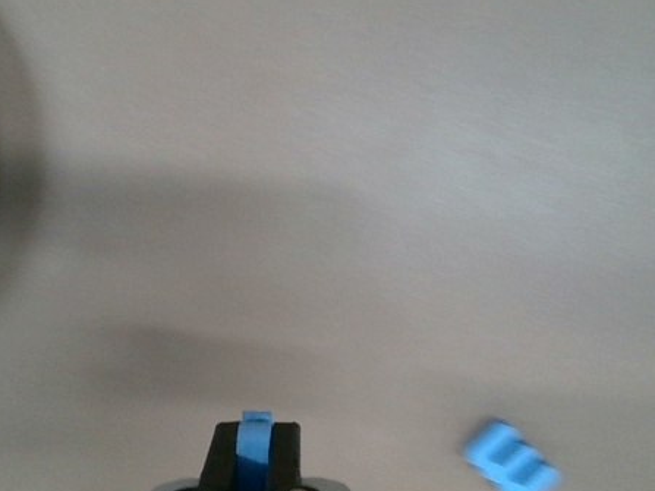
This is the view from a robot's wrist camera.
### Say the depth of the spot at column 104, row 142. Answer in cm. Return JSON.
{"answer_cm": 24.4}

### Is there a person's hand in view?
No, none is visible.

### How far into the scene is the spot at column 69, row 364, counting from the camera, in cm? Return JSON.
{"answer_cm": 25.6}

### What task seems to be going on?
The gripper may be moving to pick up a small object from a plain surface, though the photo doesn't make this certain.

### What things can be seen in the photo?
A black and blue gripper tip, a small ridged blue object, and a plain greyish surface.

### Camera-to-spot at column 265, row 384 range, in cm? Return JSON.
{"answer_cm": 26.1}

### how far away is the spot at column 251, row 455 from the camera in this shot
Answer in cm. Return JSON.
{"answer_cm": 13.8}

